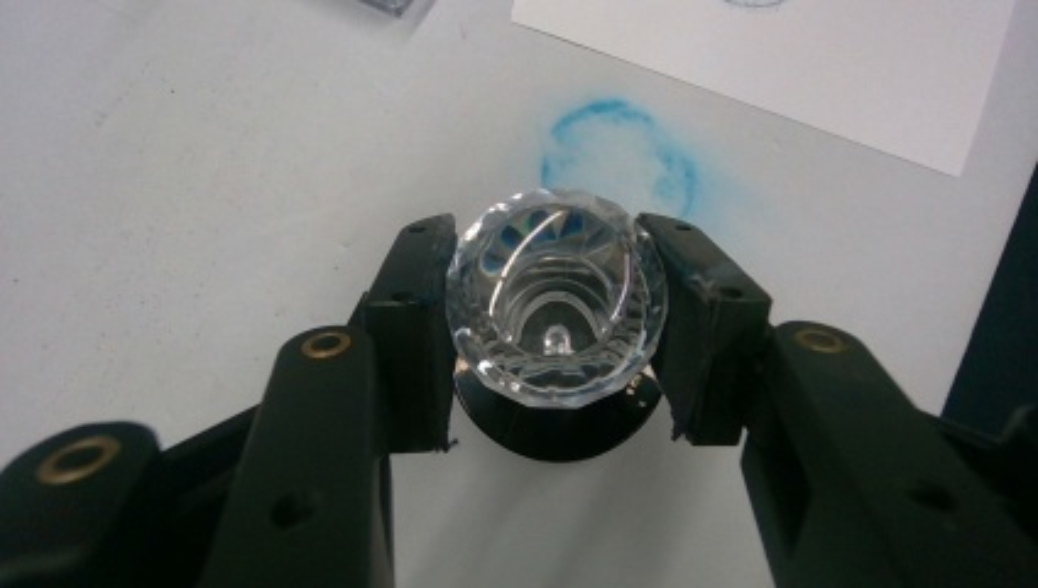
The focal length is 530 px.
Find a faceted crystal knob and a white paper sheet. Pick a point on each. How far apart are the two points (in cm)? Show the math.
Faceted crystal knob: pixel (556, 282), depth: about 10.1 cm
White paper sheet: pixel (875, 67), depth: about 16.2 cm
Offset in the image plane: about 12.4 cm
Depth offset = 16.2 - 10.1 = 6.1 cm
Distance = sqrt(offset in the image plane^2 + depth offset^2) = sqrt(12.4^2 + 6.1^2) = 13.8 cm
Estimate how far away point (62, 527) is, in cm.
4.9
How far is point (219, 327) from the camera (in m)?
0.153
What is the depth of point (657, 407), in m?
0.139
